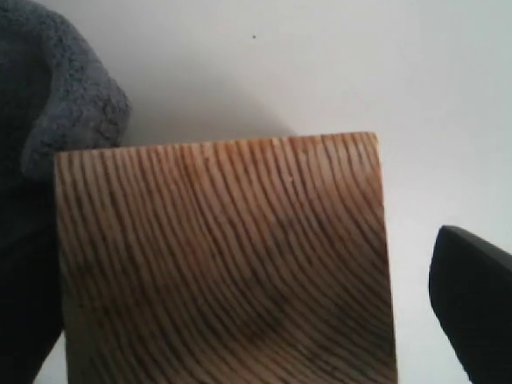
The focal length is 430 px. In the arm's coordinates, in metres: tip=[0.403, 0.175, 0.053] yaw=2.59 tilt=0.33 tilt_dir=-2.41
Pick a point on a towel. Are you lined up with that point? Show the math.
Towel: at (31, 95)
Spot straight below the gripper: (256, 278)
Error right in the picture ≈ -0.073 m
Error up in the picture ≈ 0.052 m
Picture right, in the arm's axes = (cos(yaw), sin(yaw)) = (cos(2.59), sin(2.59)) = (-0.852, 0.524)
Picture up, in the arm's axes = (-sin(yaw), cos(yaw)) = (-0.524, -0.852)
Move = error right * picture right + error up * picture up = -0.073 * (-0.852, 0.524) + 0.052 * (-0.524, -0.852) = (0.035, -0.083) m
Target = tip + move = (0.403, 0.175) + (0.035, -0.083) = (0.438, 0.092) m
Length of the move = sqrt(0.035^2 + (-0.083)^2) = 0.090 m
Lined up (within 0.02 m)? 0.090 >= 0.02, so no
